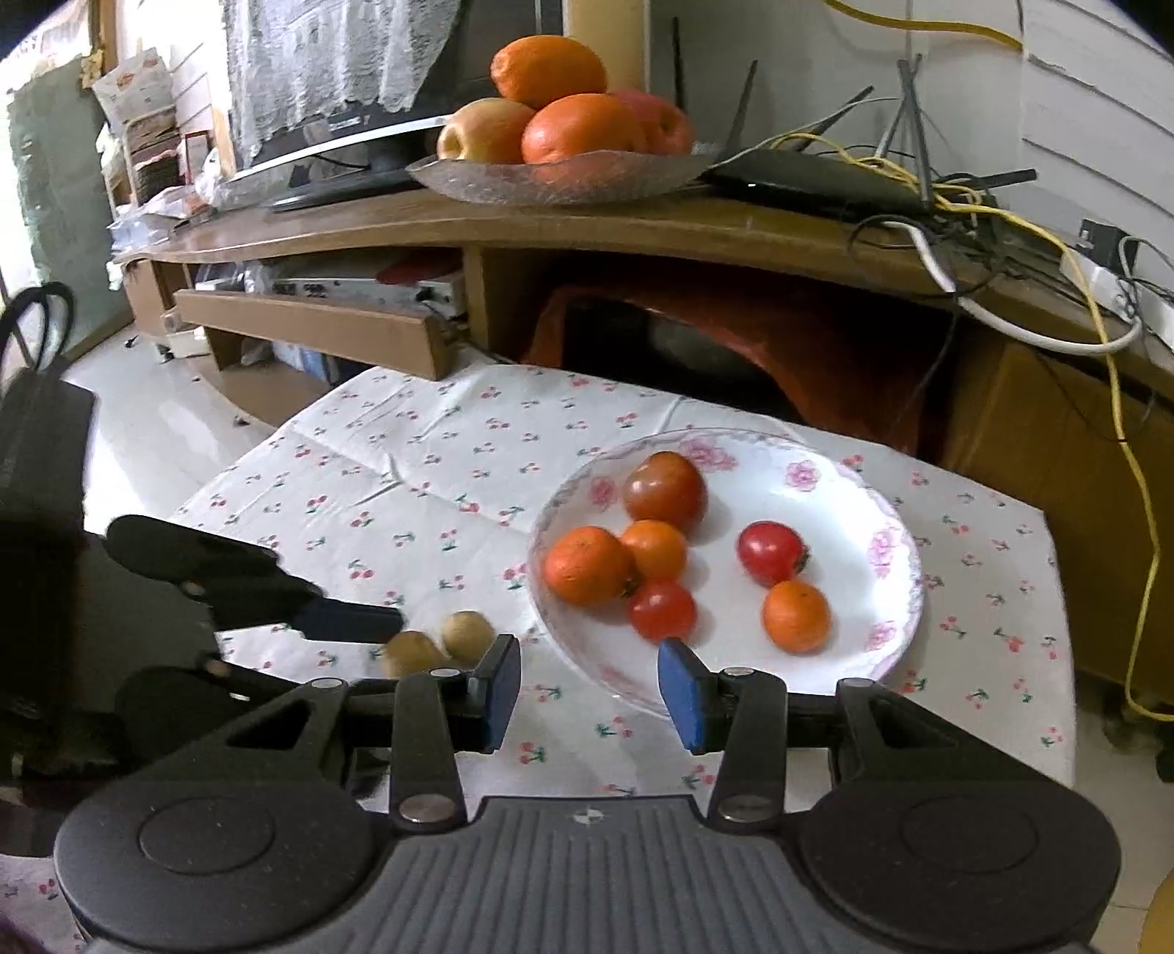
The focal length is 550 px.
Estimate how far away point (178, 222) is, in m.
0.840
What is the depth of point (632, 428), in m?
0.371
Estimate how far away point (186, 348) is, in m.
0.898
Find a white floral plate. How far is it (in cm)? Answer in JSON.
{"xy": [866, 568], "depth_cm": 24.3}
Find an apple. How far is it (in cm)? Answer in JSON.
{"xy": [483, 130], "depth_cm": 31.6}
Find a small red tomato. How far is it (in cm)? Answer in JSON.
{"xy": [772, 551], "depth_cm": 24.1}
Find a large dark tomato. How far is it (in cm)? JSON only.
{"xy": [666, 488], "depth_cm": 26.2}
